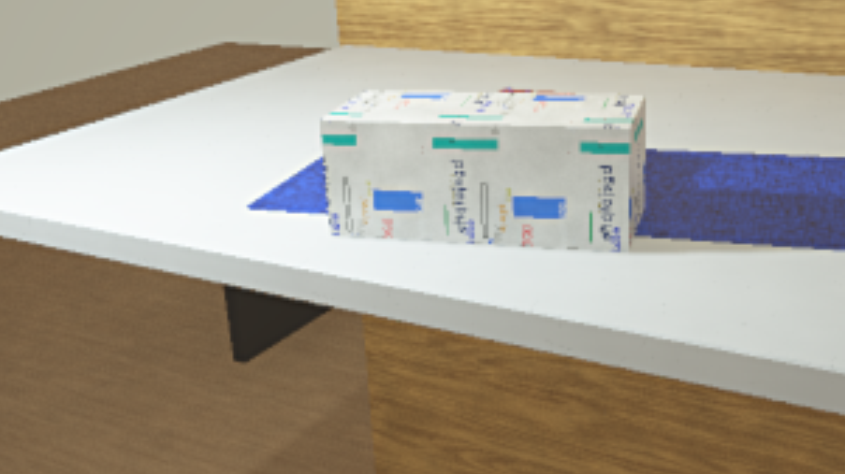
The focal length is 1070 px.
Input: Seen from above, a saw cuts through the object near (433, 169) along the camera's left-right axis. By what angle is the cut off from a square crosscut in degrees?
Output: Approximately 71°
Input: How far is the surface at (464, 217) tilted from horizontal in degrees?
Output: Approximately 90°
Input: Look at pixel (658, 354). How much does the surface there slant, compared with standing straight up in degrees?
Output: Approximately 0°
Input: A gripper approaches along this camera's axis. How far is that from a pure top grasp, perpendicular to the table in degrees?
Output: Approximately 70°
